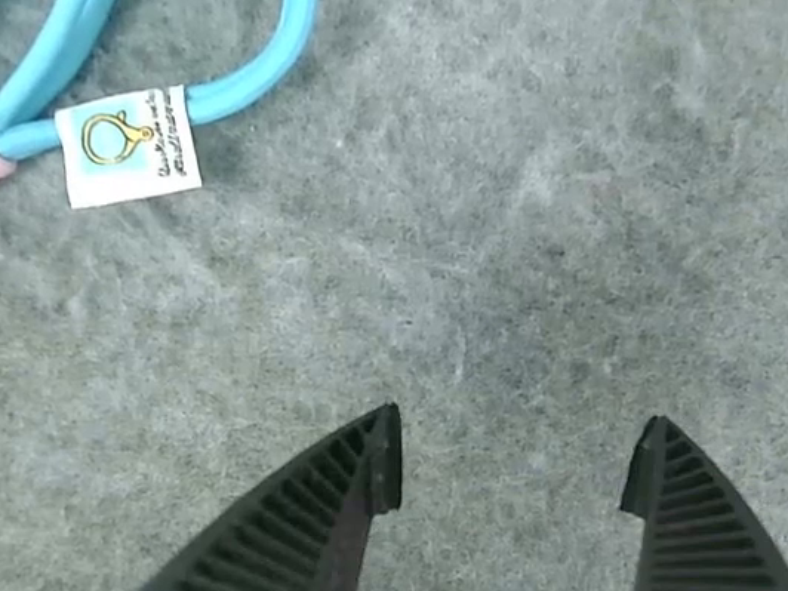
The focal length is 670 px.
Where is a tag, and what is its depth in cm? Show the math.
Location: (128, 144)
Endpoints: (66, 158), (191, 135)
Size in the image = √((191 − 66)² + (158 − 135)²) = 127 px
Physical size ≈ 3.0 cm
Depth = focal length × physical size ÷ size in the image = 670 × 3.0 ÷ 127 = 15.8 cm
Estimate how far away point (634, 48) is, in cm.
18.7
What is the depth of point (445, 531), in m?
0.189
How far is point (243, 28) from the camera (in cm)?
17.0
